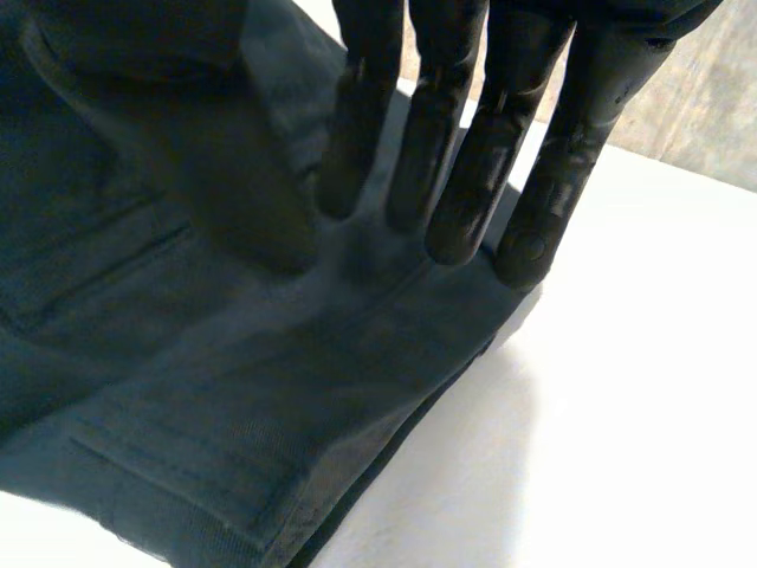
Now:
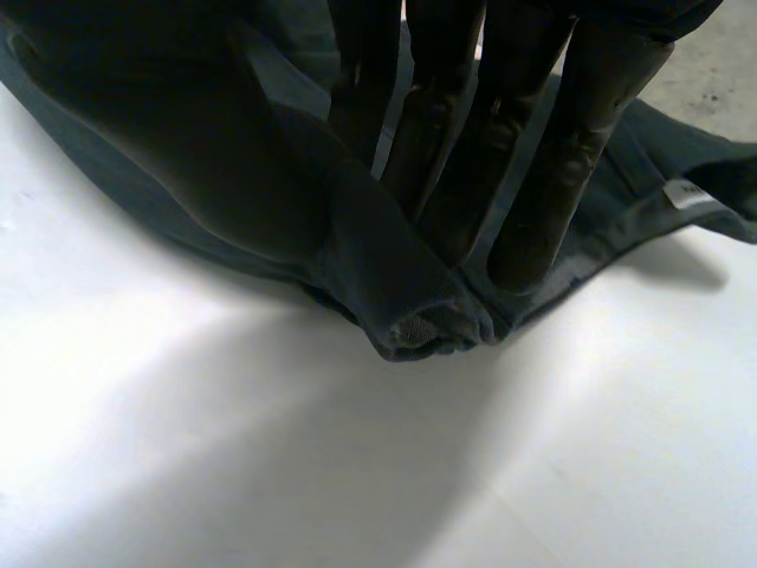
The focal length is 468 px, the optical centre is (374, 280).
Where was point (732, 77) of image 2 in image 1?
out of view
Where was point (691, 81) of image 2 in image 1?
out of view
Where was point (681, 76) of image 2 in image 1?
out of view
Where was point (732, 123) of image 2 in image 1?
out of view
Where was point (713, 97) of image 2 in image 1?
out of view
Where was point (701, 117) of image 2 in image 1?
out of view
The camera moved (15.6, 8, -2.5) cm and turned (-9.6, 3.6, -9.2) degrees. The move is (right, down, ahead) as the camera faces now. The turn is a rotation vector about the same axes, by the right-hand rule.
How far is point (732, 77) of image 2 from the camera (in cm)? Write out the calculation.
Match in image 1: out of view, so can't triangulate
Depth ≈ 48.5 cm
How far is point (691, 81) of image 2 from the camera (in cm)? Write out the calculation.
Match in image 1: out of view, so can't triangulate
Depth ≈ 50.9 cm
